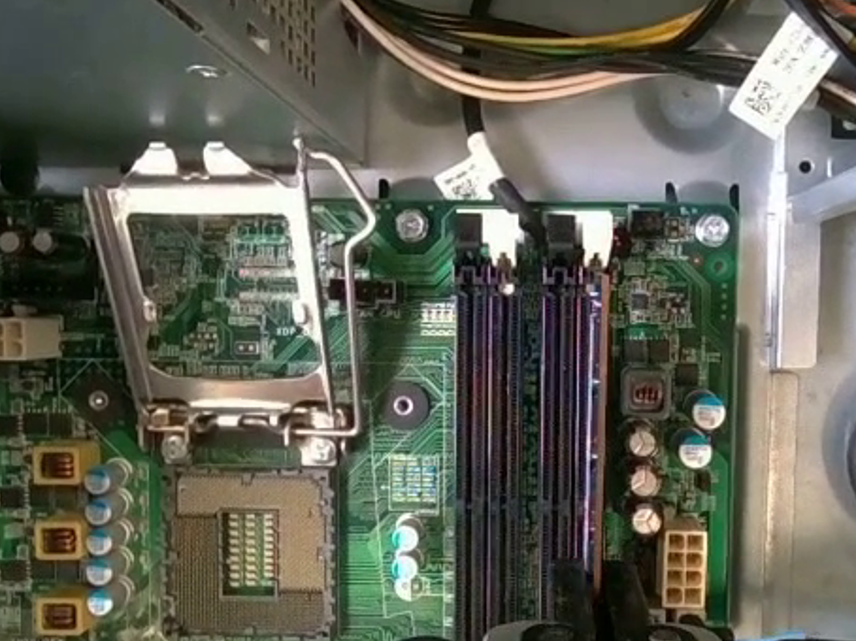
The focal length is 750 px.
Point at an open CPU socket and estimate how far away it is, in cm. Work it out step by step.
Location: (249, 542)
Opposite edges: (250, 472), (250, 634)
Span in the image = 634 - 472 = 162 px
Actual span ≈ 4.1 cm
Depth = focal length * actual span / span in the image = 750 * 4.1 / 162 = 19.0 cm
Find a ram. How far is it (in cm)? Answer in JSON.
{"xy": [592, 511], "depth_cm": 17.0}
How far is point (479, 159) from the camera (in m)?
0.177
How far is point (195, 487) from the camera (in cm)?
18.1
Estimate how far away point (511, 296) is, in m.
0.174
